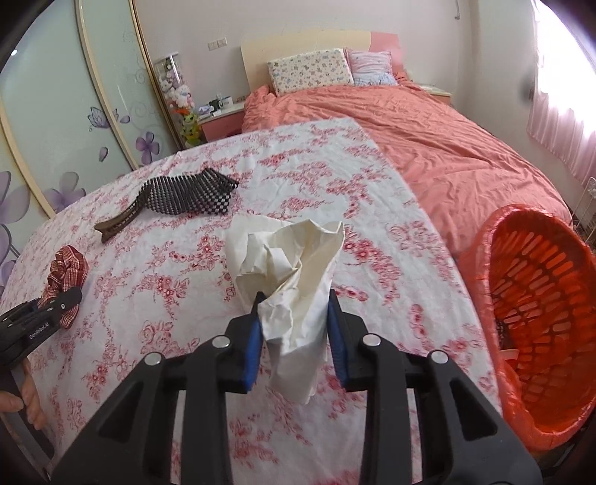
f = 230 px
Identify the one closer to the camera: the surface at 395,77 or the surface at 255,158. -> The surface at 255,158, I think.
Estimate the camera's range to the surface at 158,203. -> I'd say 25cm.
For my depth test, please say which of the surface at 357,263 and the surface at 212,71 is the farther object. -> It would be the surface at 212,71.
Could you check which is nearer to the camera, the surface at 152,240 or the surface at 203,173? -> the surface at 152,240
